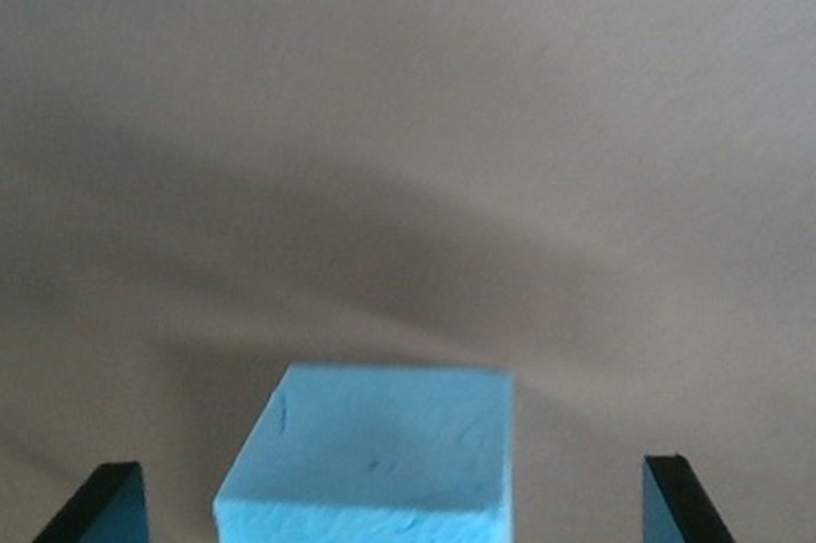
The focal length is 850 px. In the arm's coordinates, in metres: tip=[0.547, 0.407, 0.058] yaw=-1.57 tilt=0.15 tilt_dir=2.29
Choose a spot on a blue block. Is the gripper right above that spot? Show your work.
Blue block: at (370, 530)
Spot straight below the gripper: (433, 353)
Offset right in the image ≈ -0.005 m
Offset up in the image ≈ -0.010 m
Image right, in the arm's axes = (cos(yaw), sin(yaw)) = (cos(-1.57), sin(-1.57)) = (0.001, -1.000)
Image up, in the arm's axes = (-sin(yaw), cos(yaw)) = (1.000, 0.001)
Move = offset right * image right + offset up * image up = -0.005 * (0.001, -1.000) + (-0.010) * (1.000, 0.001) = (-0.010, 0.005) m
Goal = tip + move = (0.547, 0.407) + (-0.010, 0.005) = (0.537, 0.412) m
Length of the move = sqrt((-0.010)^2 + 0.005^2) = 0.011 m
Lined up (within 0.02 m)? 0.011 < 0.02, so yes
